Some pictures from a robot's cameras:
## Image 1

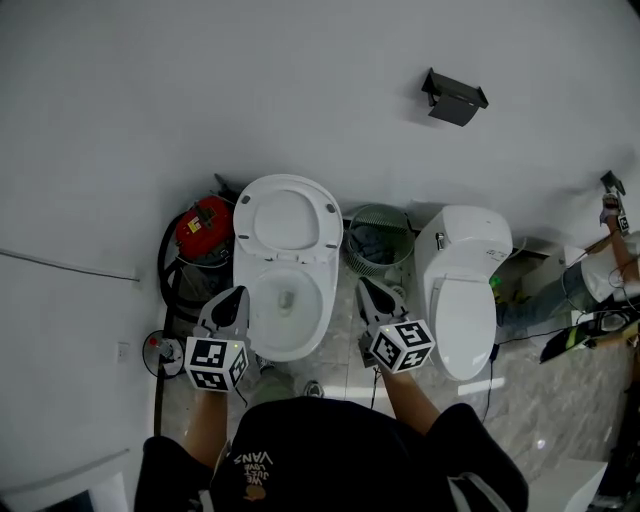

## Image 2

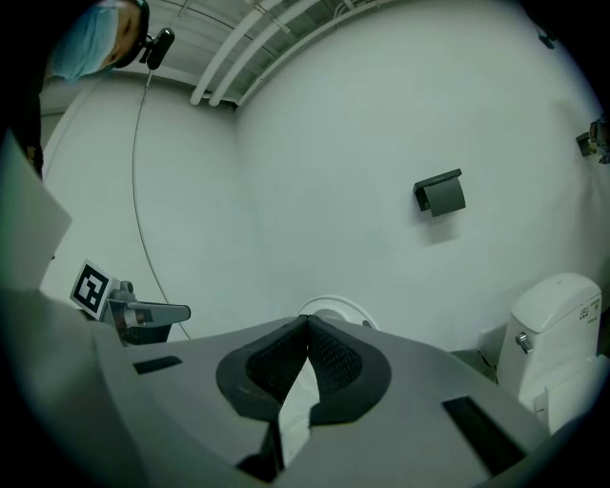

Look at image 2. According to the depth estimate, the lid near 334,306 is 43.3 centimetres from the camera.
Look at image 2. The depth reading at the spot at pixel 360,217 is 65.2 centimetres.
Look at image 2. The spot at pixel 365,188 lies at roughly 61.6 centimetres from the camera.
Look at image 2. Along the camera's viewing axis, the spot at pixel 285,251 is 96.8 centimetres out.
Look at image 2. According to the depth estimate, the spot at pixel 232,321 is 78.1 centimetres from the camera.
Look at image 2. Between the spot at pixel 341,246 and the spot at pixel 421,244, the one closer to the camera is the spot at pixel 421,244.
